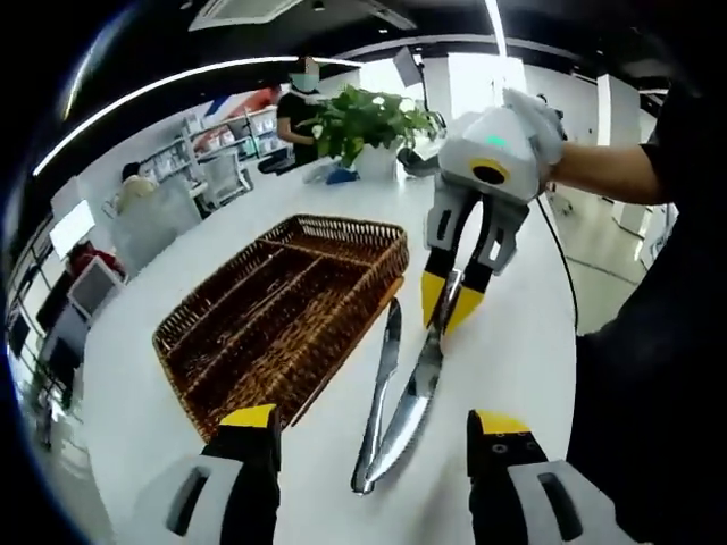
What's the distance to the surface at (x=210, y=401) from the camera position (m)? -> Its depth is about 0.197 m.
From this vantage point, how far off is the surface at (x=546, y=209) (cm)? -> The depth is 47.0 cm.
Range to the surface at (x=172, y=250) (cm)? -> It's roughly 62.8 cm from the lens.
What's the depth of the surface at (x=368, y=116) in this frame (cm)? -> About 51.4 cm.
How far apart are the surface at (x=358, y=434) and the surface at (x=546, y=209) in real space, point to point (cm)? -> About 63.1 cm, straight-line.
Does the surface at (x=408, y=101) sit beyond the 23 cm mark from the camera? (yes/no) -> yes
